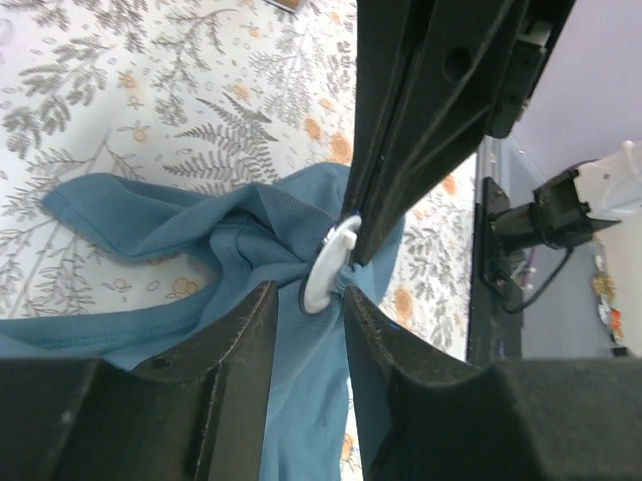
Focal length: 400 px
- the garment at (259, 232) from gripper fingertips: 0.112 m
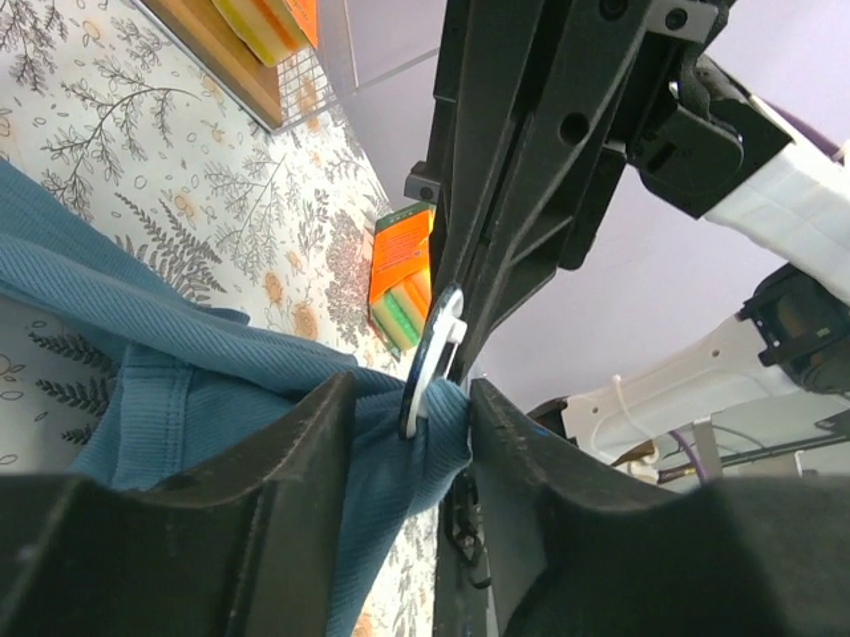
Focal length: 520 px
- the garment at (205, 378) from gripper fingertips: 0.073 m
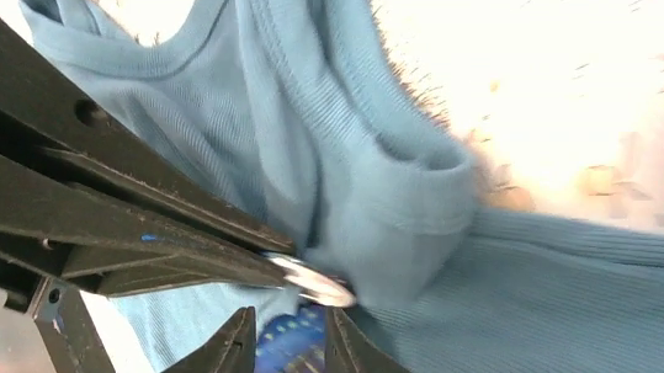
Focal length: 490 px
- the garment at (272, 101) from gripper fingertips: 0.081 m
